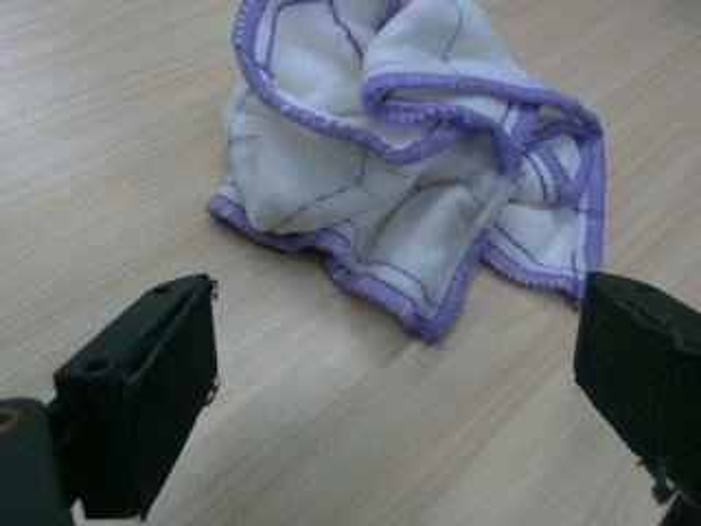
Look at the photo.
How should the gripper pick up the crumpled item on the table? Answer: Pinch a raised fold gently between the jaws and lift slowly.
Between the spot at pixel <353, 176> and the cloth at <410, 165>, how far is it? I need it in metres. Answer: It comes to 0.016m.
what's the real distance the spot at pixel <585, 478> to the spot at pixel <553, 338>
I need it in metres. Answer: It comes to 0.041m.
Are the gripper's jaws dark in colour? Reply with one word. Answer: Yes
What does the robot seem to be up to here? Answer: It seems to be reaching with an open gripper to grasp or handle the cloth on the table.
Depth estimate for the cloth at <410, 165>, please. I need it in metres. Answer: It's 0.126m away.
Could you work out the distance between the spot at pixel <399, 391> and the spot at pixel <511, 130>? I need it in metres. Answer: Estimated: 0.084m.
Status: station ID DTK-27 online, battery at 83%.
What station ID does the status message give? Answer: The station ID is DTK-27.
